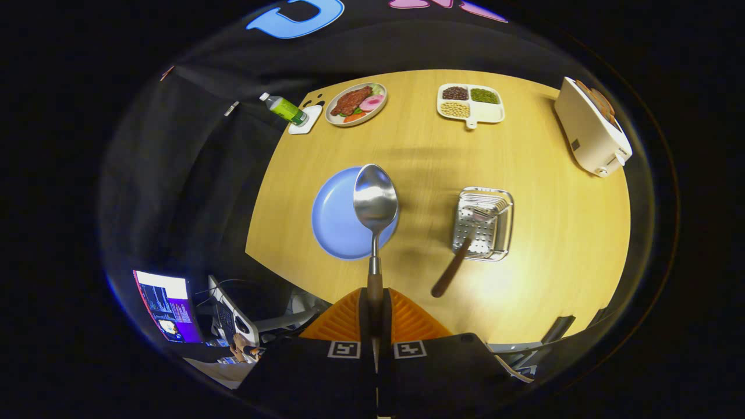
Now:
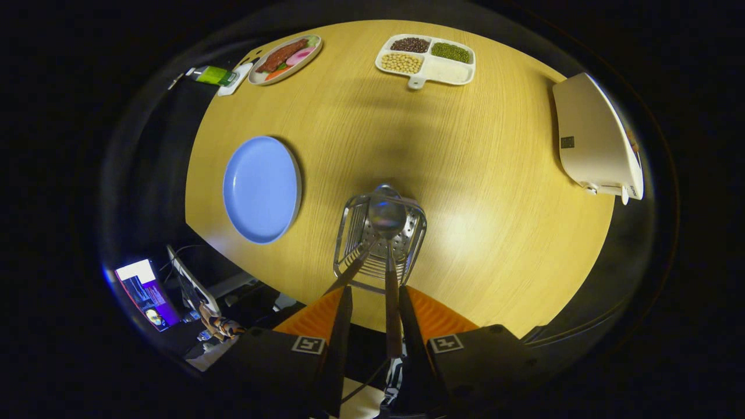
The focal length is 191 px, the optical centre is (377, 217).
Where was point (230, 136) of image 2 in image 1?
[312, 169]
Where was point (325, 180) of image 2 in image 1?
[416, 202]
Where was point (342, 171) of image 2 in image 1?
[431, 194]
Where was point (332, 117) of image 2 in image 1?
[416, 155]
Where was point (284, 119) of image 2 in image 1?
[372, 156]
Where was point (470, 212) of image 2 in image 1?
[529, 215]
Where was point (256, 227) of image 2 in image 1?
[342, 247]
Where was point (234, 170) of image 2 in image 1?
[322, 196]
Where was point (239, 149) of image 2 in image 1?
[331, 177]
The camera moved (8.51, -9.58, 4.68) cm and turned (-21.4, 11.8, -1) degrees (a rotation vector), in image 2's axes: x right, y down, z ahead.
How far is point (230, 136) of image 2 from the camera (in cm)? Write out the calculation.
Match in image 1: (312, 169)
Lens distortion: too large to triangulate
Estimated depth ≈ 31.3 cm
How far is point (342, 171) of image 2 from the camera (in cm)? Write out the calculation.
Match in image 1: (431, 194)
Lens distortion: too large to triangulate
Estimated depth ≈ 27.1 cm
